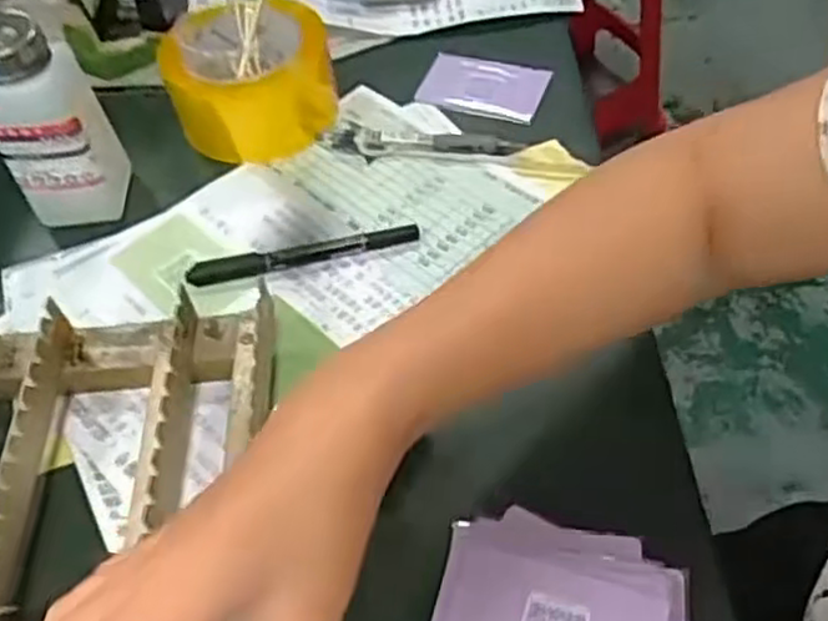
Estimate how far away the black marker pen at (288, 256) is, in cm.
50.1
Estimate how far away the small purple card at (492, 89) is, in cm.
59.3
